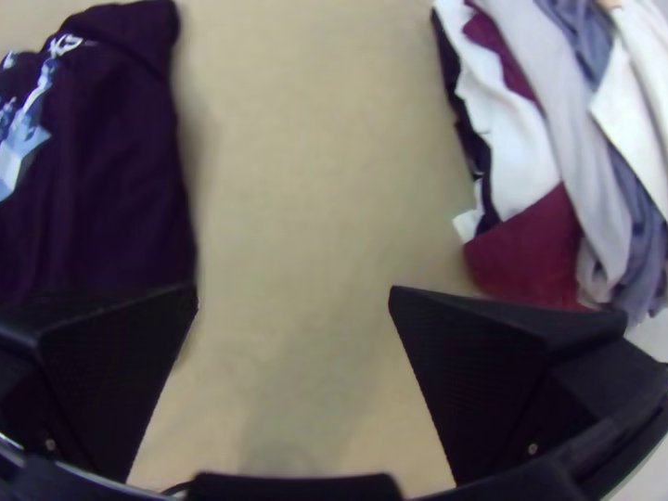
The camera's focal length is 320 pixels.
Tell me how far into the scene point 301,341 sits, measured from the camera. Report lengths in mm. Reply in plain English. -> 243 mm.
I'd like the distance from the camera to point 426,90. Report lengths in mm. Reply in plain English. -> I'd say 285 mm.
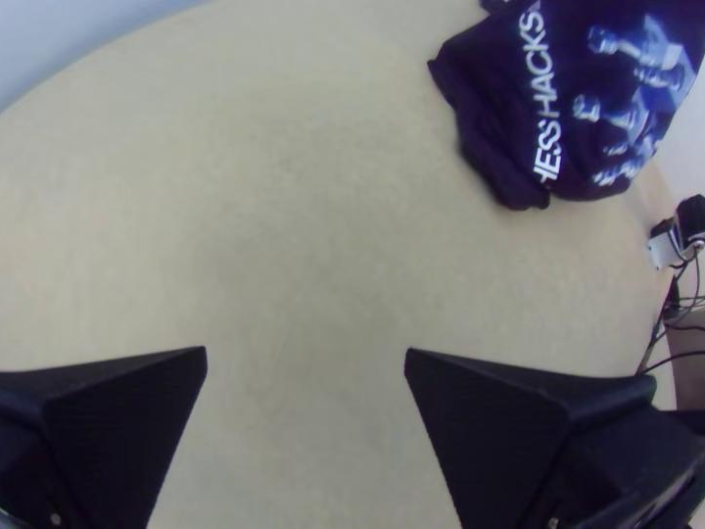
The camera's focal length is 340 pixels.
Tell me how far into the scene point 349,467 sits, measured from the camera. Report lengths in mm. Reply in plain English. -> 231 mm.
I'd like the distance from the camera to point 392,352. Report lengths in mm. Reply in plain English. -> I'd say 265 mm.
